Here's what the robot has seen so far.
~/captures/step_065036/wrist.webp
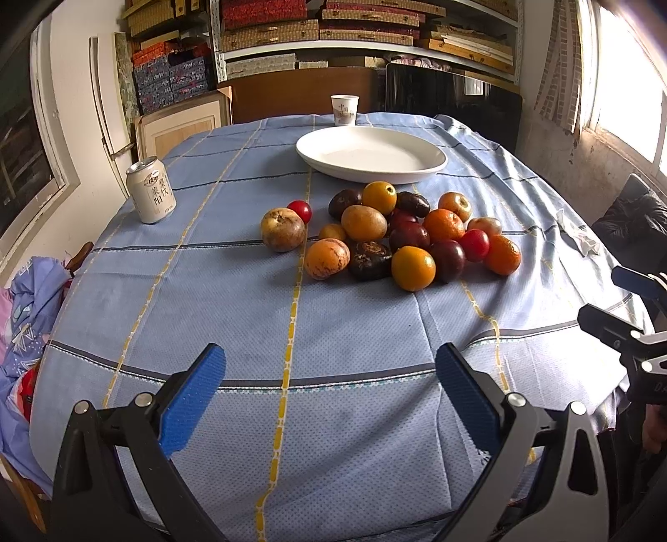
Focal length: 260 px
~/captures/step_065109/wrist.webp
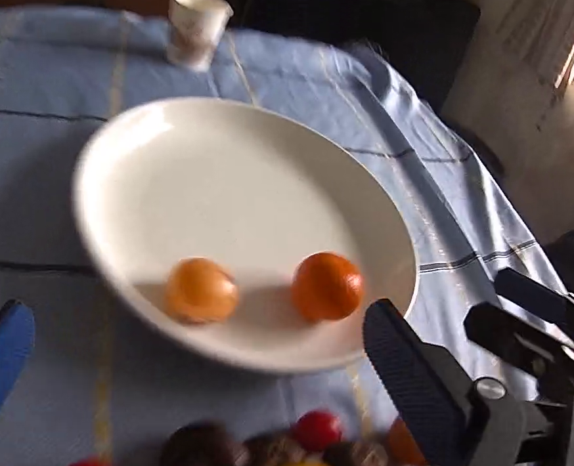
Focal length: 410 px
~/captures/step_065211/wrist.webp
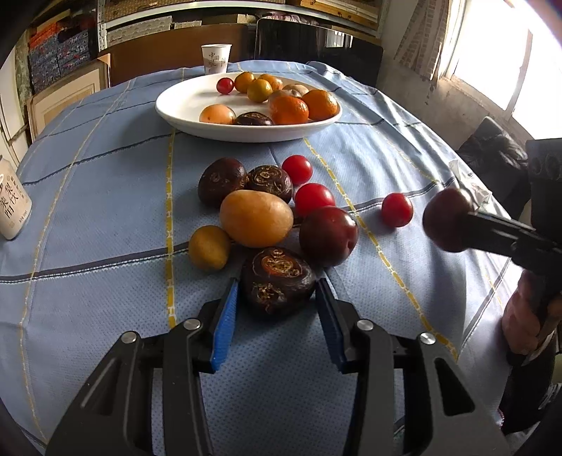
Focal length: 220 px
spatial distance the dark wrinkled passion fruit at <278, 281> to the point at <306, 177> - 10.6 cm
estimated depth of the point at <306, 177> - 18.5 cm
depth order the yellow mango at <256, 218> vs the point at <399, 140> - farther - The point at <399, 140>
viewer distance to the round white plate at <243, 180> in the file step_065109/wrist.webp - 33.4 cm
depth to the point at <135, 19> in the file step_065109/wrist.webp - 48.9 cm
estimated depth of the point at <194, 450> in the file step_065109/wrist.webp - 16.5 cm
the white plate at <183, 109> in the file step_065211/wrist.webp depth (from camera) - 25.0 cm
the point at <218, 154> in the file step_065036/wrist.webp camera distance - 48.8 cm
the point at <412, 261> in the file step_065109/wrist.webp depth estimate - 30.3 cm
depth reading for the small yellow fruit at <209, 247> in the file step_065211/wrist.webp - 12.2 cm
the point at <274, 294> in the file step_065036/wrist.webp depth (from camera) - 22.0 cm
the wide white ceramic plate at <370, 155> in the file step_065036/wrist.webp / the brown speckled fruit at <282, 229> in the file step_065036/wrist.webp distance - 28.7 cm
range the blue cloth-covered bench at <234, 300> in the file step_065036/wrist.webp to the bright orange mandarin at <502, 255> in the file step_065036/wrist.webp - 26.1 cm
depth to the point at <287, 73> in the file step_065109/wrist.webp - 54.4 cm
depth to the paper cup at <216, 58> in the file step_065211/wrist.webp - 36.5 cm
